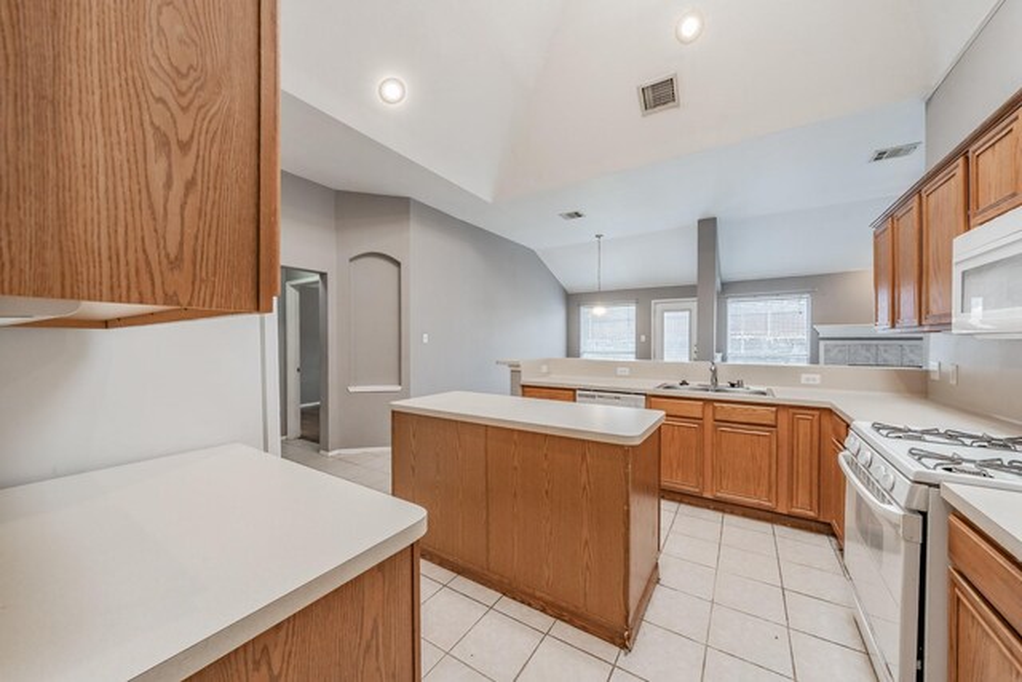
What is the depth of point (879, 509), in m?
1.207
